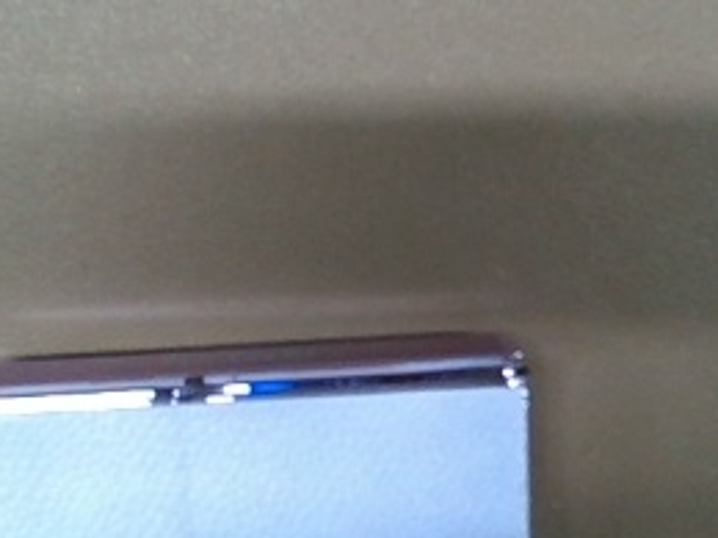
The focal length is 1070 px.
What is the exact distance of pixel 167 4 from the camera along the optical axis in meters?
0.14

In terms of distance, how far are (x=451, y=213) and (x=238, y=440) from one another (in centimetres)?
4.1

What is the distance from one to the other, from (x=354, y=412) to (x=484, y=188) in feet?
0.11

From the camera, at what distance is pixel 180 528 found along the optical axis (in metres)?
0.14

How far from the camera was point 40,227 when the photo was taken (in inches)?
5.64

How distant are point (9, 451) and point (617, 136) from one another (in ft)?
0.29

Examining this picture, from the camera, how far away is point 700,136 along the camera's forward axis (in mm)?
142

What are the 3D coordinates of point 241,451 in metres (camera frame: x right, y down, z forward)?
(-0.015, 0.023, 0.133)

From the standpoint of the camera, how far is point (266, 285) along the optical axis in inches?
5.73

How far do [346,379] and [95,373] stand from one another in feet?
0.11

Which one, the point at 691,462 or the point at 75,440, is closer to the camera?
the point at 75,440

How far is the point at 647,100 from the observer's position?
141 mm

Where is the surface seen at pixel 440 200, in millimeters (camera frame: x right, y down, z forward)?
(11, -9, 143)

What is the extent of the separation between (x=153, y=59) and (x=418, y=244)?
0.141 ft

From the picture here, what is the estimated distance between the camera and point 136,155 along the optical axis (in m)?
0.14

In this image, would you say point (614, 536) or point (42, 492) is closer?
point (42, 492)

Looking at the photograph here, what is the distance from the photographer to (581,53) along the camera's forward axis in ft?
0.46

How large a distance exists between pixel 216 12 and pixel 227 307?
0.130 feet

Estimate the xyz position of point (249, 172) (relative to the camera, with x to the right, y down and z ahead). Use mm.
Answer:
(-15, -13, 142)

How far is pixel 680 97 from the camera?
0.14 m

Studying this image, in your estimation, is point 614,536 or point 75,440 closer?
point 75,440
